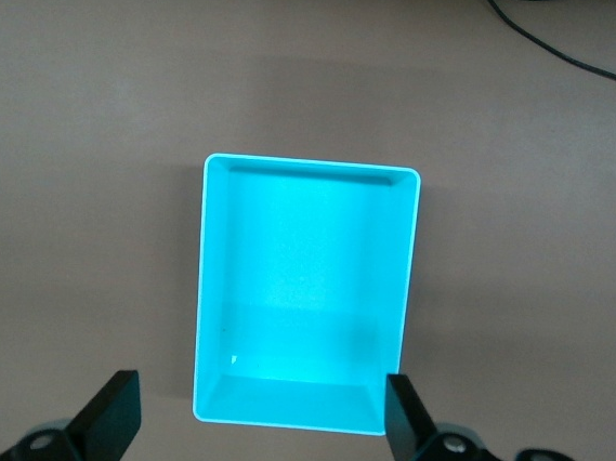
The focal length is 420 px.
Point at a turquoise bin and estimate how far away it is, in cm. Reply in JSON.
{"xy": [306, 180], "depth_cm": 56.9}
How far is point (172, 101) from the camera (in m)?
0.562
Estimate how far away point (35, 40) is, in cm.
55.7
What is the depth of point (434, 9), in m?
0.540
